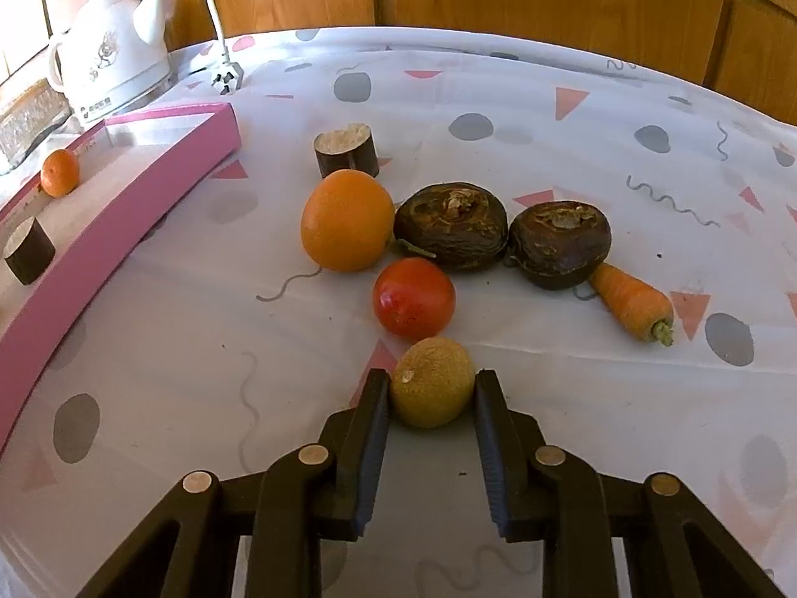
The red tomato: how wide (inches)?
1.1 inches

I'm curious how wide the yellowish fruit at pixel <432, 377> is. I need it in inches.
0.9 inches

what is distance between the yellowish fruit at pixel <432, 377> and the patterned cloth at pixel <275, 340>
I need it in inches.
2.5 inches

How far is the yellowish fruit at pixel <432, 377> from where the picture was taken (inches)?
4.2 inches

